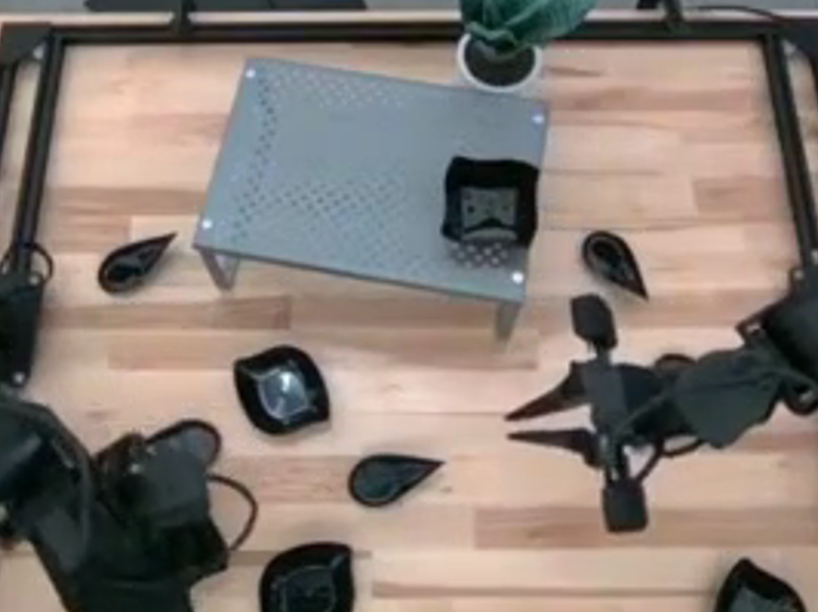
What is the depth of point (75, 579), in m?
0.659
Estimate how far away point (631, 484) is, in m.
0.755
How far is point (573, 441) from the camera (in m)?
0.786
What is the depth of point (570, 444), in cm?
78.9
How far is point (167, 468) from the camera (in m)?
0.798
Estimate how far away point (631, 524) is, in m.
0.742
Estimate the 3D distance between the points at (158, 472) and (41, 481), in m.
0.100
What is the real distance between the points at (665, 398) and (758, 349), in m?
0.081
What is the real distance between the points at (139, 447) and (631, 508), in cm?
42.0
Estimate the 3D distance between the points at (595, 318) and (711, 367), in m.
0.130
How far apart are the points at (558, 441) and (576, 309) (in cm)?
10.8
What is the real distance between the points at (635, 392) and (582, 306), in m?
0.095
